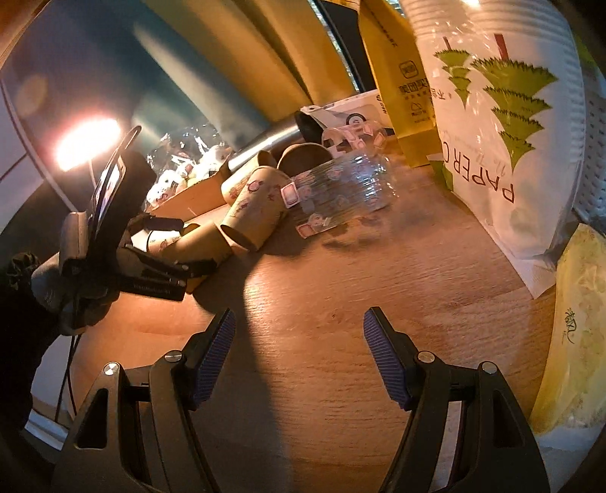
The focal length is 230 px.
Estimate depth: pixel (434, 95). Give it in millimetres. 135 millimetres.
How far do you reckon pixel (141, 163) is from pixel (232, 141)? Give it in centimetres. Estimated: 30.6 centimetres.
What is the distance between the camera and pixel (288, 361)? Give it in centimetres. The depth is 16.2 centimetres.
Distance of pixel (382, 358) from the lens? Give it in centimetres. Somewhere near 8.7 centimetres.
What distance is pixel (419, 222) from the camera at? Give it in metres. 0.191 metres or so.
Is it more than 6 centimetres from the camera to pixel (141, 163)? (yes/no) Yes
